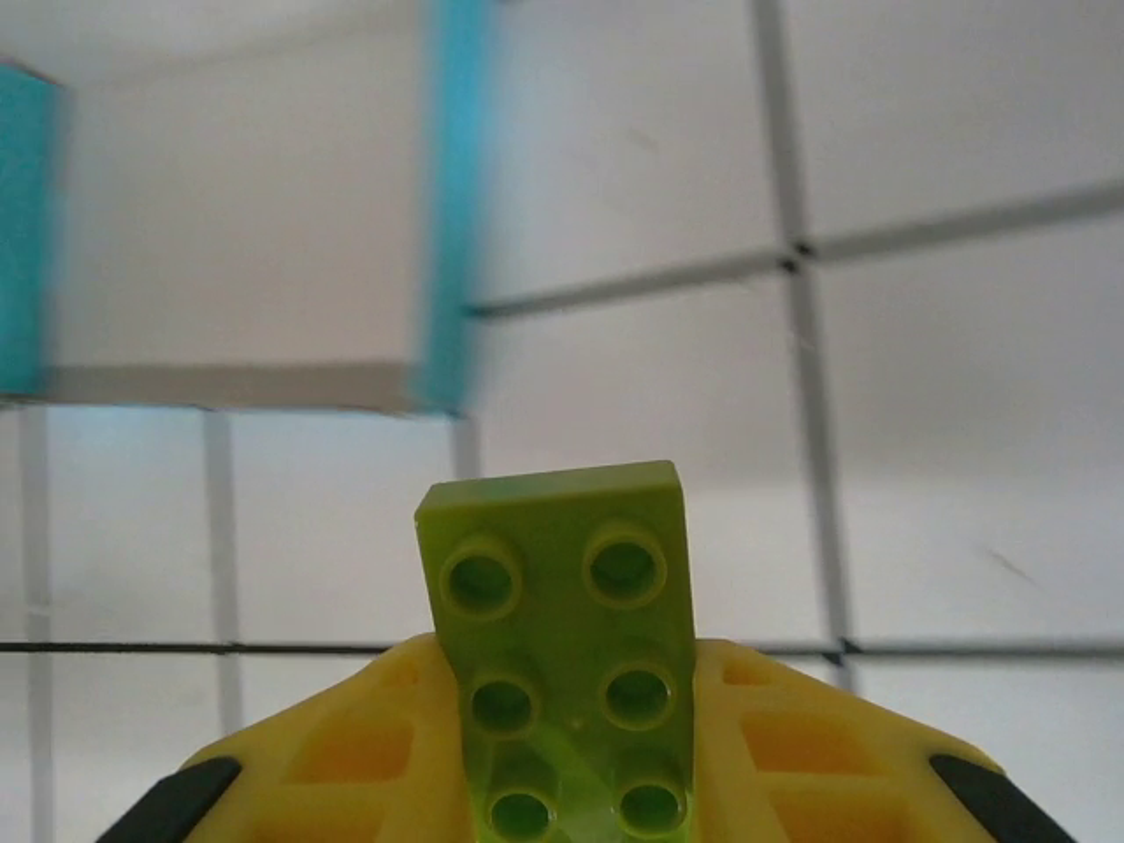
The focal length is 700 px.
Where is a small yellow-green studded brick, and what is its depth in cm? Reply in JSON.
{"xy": [555, 571], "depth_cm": 8.0}
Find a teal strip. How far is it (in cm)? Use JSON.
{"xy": [439, 385], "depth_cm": 20.7}
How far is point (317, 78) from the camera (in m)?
0.24
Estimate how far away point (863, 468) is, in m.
0.17
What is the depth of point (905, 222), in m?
0.17
